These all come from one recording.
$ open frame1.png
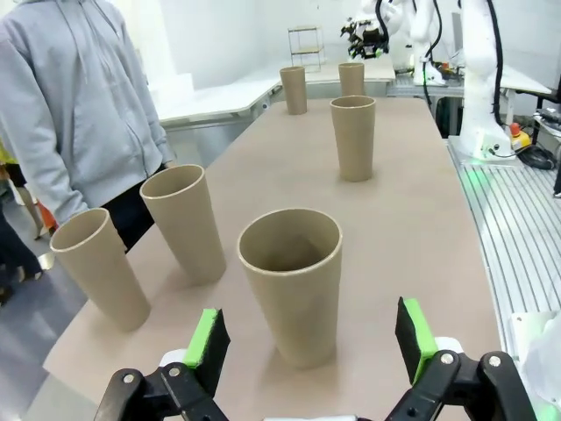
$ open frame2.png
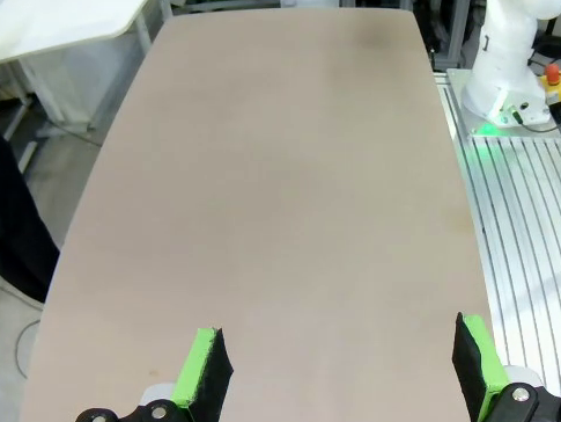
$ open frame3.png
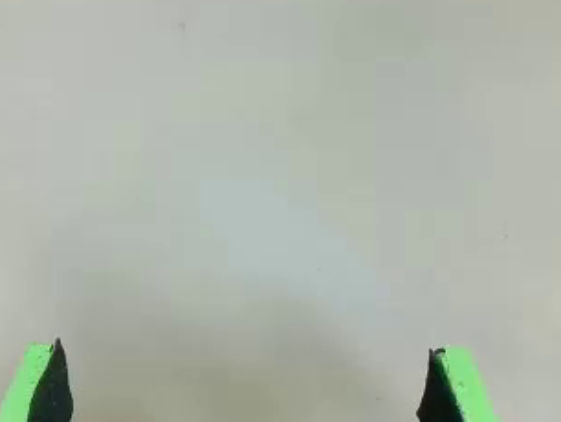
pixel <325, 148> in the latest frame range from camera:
10.7 in
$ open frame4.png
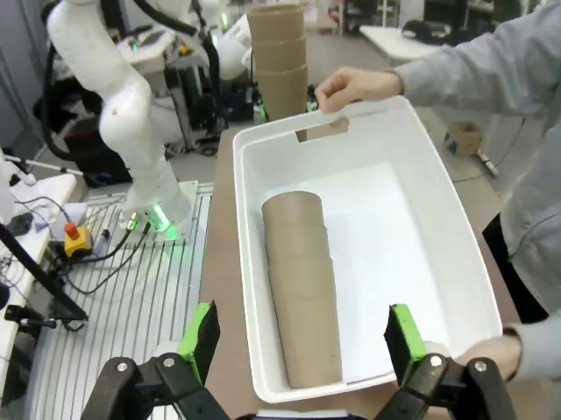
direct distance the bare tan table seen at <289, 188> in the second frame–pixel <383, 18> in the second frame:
21.4 in
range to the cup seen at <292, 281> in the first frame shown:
9.0 in
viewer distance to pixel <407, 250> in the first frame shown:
17.6 in
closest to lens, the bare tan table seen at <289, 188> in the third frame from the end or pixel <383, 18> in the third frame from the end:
The bare tan table seen at <289, 188> in the third frame from the end
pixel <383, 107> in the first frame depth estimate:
40.5 in
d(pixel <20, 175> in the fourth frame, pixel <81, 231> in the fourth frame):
15.7 in
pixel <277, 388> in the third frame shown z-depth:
10.2 in
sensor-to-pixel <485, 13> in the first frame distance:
25.4 in
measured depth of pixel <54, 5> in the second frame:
46.6 in
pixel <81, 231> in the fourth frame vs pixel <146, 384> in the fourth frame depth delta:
28.9 in
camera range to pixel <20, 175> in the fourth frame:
34.2 in
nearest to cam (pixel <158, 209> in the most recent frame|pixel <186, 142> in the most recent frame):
Pixel <158, 209> in the most recent frame
